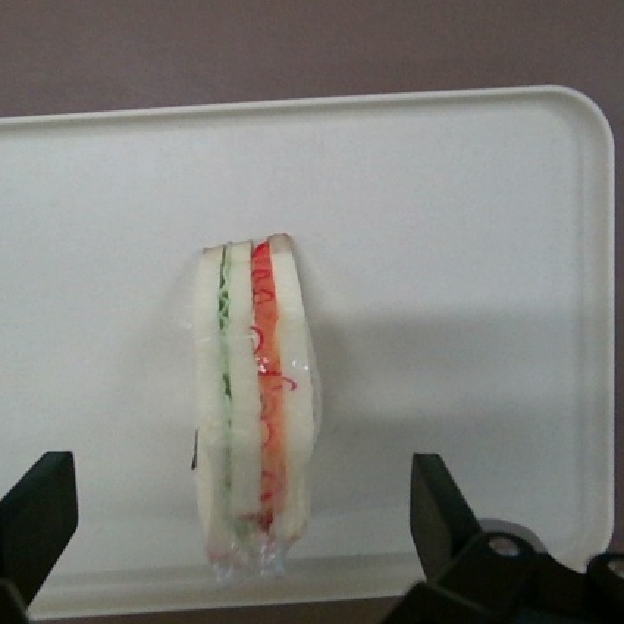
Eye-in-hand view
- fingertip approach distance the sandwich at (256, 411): 69 millimeters
